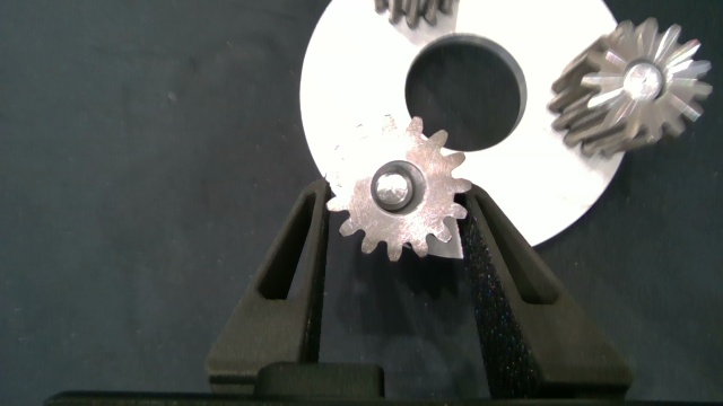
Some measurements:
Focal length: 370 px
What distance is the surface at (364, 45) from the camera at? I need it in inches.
about 6.4 in

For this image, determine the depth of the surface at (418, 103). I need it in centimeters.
about 16.8 cm

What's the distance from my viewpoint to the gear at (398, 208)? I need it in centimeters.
about 11.1 cm

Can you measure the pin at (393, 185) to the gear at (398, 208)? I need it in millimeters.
about 7 mm

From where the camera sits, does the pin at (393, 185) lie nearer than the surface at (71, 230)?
yes

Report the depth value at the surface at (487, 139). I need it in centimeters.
about 16.5 cm

